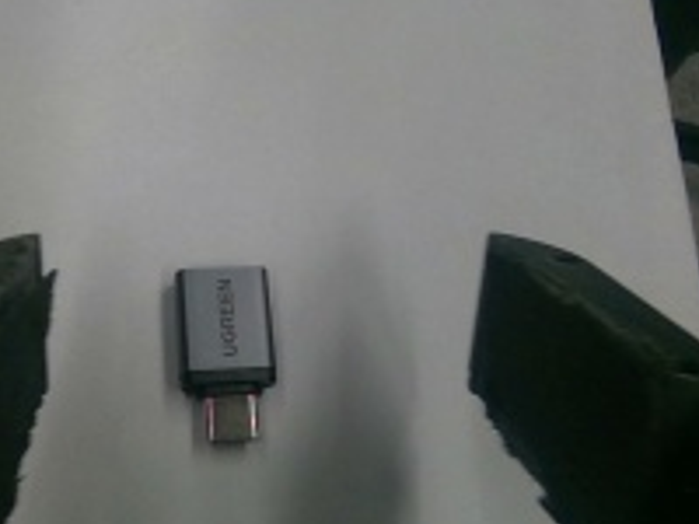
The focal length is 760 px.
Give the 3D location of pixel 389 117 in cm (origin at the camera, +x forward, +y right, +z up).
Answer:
(14.3, 0.7, 2.7)

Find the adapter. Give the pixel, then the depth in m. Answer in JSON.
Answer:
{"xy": [228, 347], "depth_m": 0.112}

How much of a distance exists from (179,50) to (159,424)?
6.8cm

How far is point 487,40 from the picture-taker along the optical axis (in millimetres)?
156

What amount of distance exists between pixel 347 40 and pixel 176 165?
43 mm

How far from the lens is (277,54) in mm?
141

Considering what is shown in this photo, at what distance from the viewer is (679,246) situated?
15.2cm

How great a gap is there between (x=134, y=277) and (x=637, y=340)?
7.5cm

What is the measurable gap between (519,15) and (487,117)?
26mm

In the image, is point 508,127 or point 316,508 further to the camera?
point 508,127

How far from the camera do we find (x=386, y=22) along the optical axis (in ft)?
0.49

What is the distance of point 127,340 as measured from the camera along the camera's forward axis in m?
0.12

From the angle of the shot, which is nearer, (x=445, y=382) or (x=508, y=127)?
(x=445, y=382)

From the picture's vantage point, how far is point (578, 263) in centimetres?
9.4

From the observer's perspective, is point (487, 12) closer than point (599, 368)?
No

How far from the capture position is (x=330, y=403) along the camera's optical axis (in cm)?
12.3

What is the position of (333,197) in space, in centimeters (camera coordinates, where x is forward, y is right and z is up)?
(13.5, -0.3, 1.1)

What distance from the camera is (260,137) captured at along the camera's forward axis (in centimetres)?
13.5
